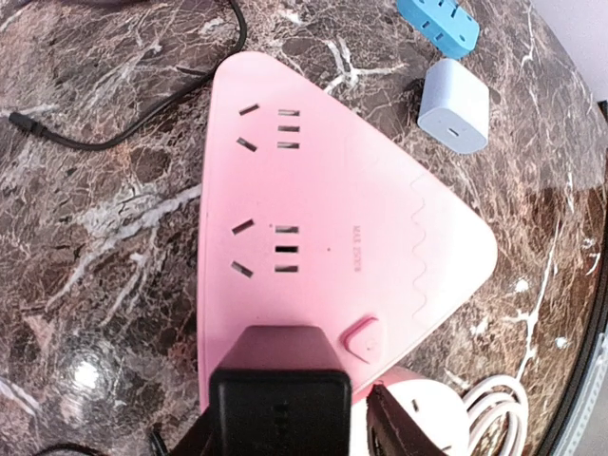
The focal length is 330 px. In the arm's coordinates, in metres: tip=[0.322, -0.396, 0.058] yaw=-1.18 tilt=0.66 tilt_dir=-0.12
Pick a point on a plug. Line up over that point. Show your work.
Plug: pixel (454, 106)
Going straight down, the gripper lands at: (268, 368)
Error right in the image: about 0.095 m
Error up in the image: about 0.124 m
Image right, in the arm's axes = (cos(yaw), sin(yaw)) = (cos(-1.18), sin(-1.18)) = (0.381, -0.925)
Image up, in the arm's axes = (-sin(yaw), cos(yaw)) = (0.925, 0.381)
Move = error right * image right + error up * image up = 0.095 * (0.381, -0.925) + 0.124 * (0.925, 0.381) = (0.151, -0.041) m
Goal = tip + move = (0.322, -0.396) + (0.151, -0.041) = (0.473, -0.437) m
Length of the move = sqrt(0.151^2 + (-0.041)^2) = 0.156 m
Already lined up (within 0.02 m)? 0.156 >= 0.02, so no
